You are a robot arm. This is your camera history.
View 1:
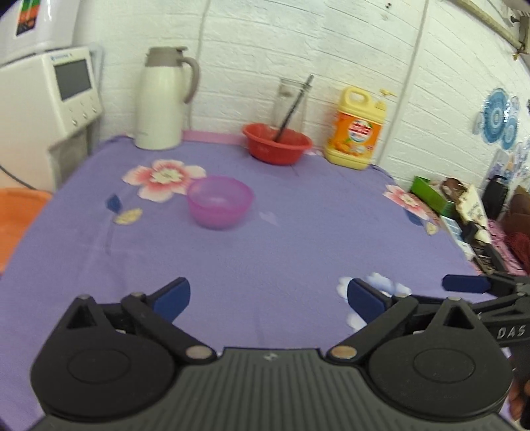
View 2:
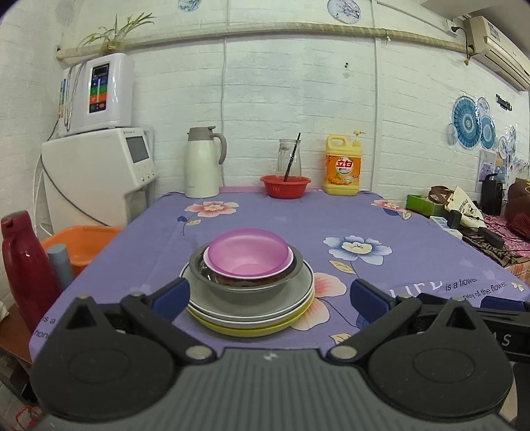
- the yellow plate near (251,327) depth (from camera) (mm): 245
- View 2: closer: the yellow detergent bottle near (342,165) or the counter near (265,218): counter
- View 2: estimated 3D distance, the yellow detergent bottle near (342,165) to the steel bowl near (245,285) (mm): 769
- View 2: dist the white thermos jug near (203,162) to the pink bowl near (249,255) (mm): 587
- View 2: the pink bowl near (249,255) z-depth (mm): 332
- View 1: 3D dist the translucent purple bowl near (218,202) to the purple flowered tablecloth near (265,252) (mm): 122
